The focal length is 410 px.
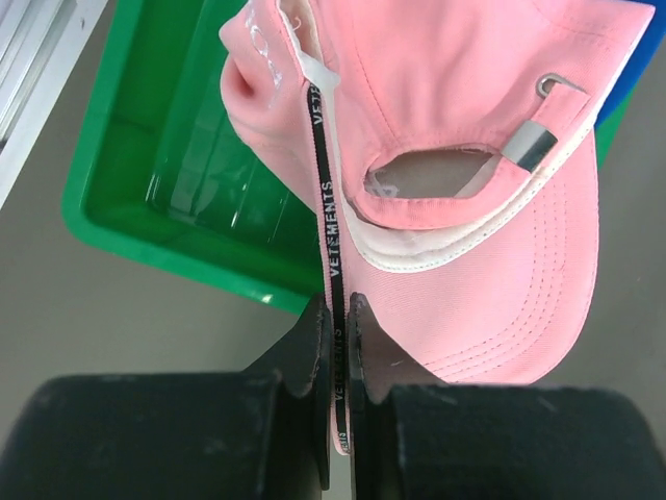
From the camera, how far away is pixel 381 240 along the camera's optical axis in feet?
0.593

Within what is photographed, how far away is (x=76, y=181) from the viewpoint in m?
0.200

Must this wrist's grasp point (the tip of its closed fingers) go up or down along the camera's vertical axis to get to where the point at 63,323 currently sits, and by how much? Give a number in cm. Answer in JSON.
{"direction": "down", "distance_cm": 3.0}

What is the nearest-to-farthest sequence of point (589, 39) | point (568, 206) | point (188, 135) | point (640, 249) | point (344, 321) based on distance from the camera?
point (344, 321)
point (589, 39)
point (568, 206)
point (188, 135)
point (640, 249)

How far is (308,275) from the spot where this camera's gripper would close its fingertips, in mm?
94

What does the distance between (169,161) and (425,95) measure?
0.532 ft

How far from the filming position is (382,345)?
9.5 centimetres

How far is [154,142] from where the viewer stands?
0.801ft

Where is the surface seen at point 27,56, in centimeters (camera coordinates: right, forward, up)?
(-20.6, 26.6, 12.8)

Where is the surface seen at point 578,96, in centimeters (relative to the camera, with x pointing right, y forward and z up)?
(10.3, 17.3, 6.6)

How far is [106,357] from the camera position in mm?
274

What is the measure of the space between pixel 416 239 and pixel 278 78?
0.311 feet

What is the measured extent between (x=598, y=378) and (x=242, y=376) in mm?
333

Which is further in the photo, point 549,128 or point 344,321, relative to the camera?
point 549,128

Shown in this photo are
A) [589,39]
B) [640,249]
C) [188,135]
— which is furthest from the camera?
[640,249]

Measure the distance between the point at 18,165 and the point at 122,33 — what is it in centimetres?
13.0

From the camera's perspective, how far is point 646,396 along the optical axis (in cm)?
29.4

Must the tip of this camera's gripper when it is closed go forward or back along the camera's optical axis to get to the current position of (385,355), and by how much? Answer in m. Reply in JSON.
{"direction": "back", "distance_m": 0.061}

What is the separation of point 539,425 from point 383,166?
0.174 metres

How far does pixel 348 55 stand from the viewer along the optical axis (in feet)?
0.572

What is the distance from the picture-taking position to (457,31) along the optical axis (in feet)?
0.589

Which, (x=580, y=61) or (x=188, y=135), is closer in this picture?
(x=580, y=61)

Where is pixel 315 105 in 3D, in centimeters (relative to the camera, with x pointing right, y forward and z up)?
(-0.6, 11.6, 4.2)

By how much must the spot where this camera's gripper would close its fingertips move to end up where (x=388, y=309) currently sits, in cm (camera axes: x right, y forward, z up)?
(2.2, 3.3, -0.7)

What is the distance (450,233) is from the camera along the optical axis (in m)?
0.190

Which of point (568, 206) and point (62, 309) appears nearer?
point (568, 206)

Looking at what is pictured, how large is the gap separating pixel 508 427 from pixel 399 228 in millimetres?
157
